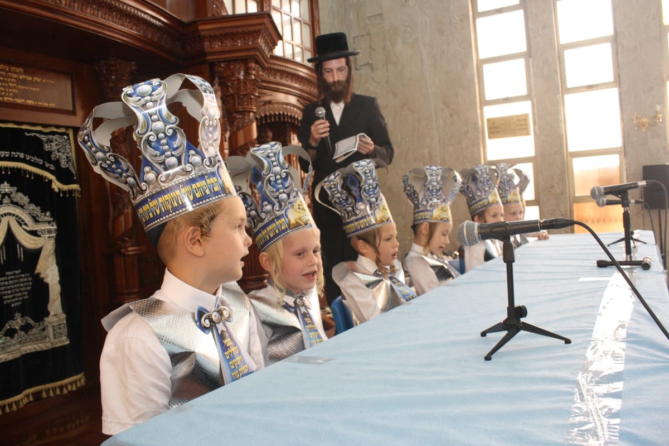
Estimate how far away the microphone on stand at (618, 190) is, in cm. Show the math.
Edges: (590, 193), (646, 184)
Actual size ≈ 28.7 cm
Apparent size = sqrt((646 - 590)^2 + (193 - 184)^2) = 57 px
Focal length ≈ 540 px
Distance = focal length * actual size / apparent size = 540 * 28.7 / 57 = 271.9 cm
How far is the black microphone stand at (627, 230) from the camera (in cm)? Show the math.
Edges: (625, 191), (625, 266)
Actual size ≈ 36.7 cm
Apparent size = 266 - 191 = 75 px
Distance = focal length * actual size / apparent size = 540 * 36.7 / 75 = 264.2 cm
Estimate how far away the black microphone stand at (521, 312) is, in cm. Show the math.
Edges: (508, 238), (486, 360)
Actual size ≈ 31.6 cm
Apparent size = sqrt((508 - 486)^2 + (360 - 238)^2) = 124 px
Distance = focal length * actual size / apparent size = 540 * 31.6 / 124 = 137.6 cm
